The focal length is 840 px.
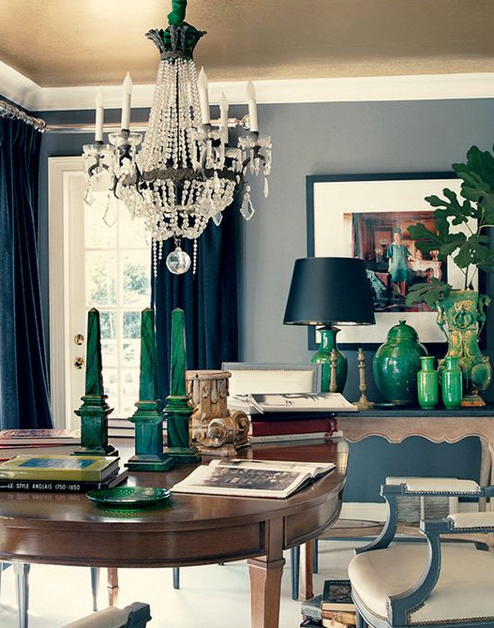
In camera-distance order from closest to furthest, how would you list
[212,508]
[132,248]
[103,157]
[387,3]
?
1. [212,508]
2. [103,157]
3. [387,3]
4. [132,248]

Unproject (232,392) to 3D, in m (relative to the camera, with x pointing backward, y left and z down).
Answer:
(-3.94, 0.07, 0.36)

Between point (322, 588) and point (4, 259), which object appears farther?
point (4, 259)

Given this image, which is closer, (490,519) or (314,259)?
(490,519)

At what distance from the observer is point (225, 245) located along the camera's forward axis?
481cm

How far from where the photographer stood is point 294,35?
13.0 ft

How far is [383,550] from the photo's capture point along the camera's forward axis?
8.82 ft

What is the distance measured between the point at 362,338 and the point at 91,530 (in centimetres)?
329

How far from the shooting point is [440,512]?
4.38 m

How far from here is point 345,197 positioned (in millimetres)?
4850

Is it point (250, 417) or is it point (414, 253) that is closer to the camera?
point (250, 417)

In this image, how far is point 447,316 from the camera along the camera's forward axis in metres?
4.33

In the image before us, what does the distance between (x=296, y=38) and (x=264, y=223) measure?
1196 mm

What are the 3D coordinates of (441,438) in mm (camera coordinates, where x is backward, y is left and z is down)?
(-4136, -941, 603)

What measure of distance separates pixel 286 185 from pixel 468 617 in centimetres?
306

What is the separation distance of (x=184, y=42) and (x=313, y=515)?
177 cm

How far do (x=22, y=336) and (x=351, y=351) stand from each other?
184cm

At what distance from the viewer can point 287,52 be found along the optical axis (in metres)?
4.25

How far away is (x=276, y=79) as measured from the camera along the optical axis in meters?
4.76

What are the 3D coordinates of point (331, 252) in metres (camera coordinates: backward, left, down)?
(-4.87, -0.48, -0.35)

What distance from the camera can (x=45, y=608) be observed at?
3.44m

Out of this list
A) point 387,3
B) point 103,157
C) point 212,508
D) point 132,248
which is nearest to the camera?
point 212,508

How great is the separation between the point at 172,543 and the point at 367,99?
3.68 m
